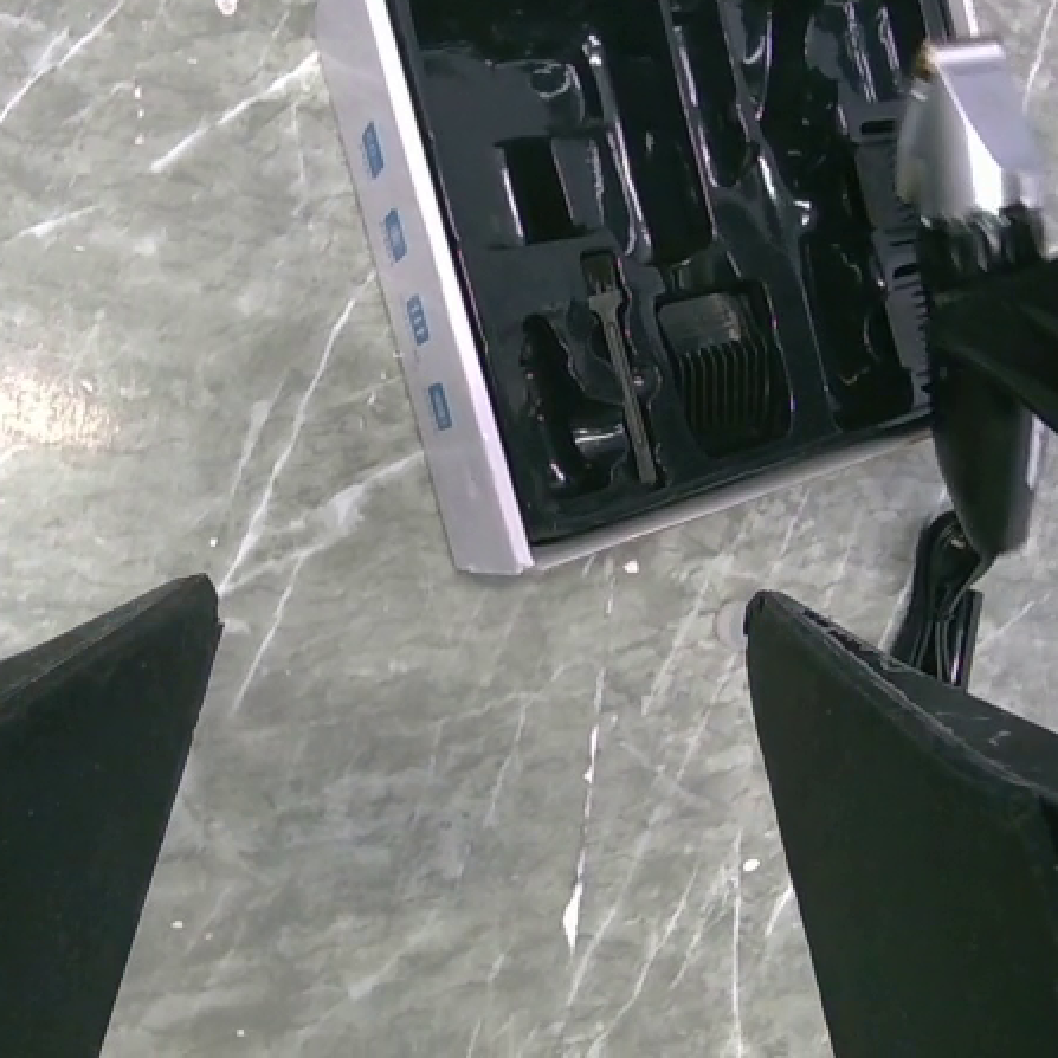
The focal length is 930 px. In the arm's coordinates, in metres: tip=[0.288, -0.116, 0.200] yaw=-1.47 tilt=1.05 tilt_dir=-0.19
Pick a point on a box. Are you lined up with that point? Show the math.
Box: pixel (642, 112)
Going straight down, the gripper lands at: (257, 593)
Offset right in the picture ≈ 0.129 m
Offset up in the picture ≈ 0.186 m
Picture right, in the arm's axes = (cos(yaw), sin(yaw)) = (cos(-1.47), sin(-1.47)) = (0.101, -0.995)
Picture up, in the arm's axes = (-sin(yaw), cos(yaw)) = (0.995, 0.101)
Move = offset right × picture right + offset up × picture up = 0.129 × (0.101, -0.995) + 0.186 × (0.995, 0.101) = (0.198, -0.110) m
Target = tip + move = (0.288, -0.116) + (0.198, -0.110) = (0.486, -0.226) m
Distance to move = √(0.198² + (-0.110)²) = 0.227 m
Lined up (within 0.02 m)? 0.227 ≥ 0.02, so no
